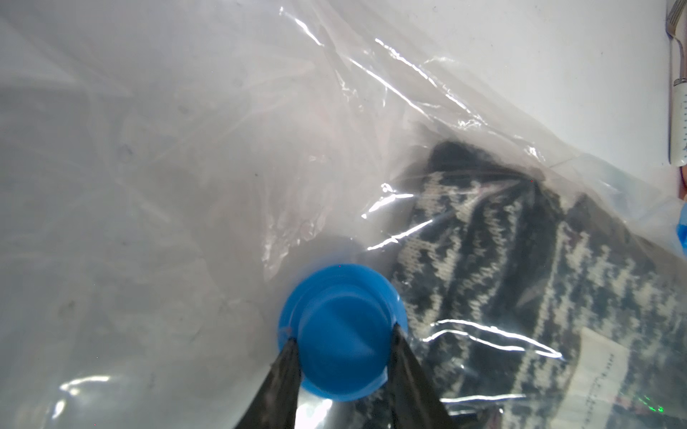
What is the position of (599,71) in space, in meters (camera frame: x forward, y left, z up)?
(0.198, -0.213, 0.107)

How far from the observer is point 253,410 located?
6.2cm

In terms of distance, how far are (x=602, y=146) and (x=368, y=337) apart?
0.249 meters

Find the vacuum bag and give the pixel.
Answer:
[186, 149]

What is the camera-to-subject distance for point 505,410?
0.119 meters

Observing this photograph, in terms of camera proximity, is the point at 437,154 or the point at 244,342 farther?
the point at 437,154

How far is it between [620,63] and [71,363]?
39.5 centimetres

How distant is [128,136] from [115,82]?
0.017 metres

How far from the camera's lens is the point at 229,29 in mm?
91

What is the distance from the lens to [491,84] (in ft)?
0.473

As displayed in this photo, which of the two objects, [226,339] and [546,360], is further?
[546,360]

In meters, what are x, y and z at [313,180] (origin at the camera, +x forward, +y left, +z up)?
(0.104, 0.012, 0.012)

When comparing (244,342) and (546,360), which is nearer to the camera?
(244,342)

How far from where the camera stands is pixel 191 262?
87mm

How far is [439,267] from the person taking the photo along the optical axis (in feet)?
0.370

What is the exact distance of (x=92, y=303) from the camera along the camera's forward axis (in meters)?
0.076

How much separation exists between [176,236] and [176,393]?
5.2 cm

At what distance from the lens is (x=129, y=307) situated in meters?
0.080

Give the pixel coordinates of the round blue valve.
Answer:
(342,297)
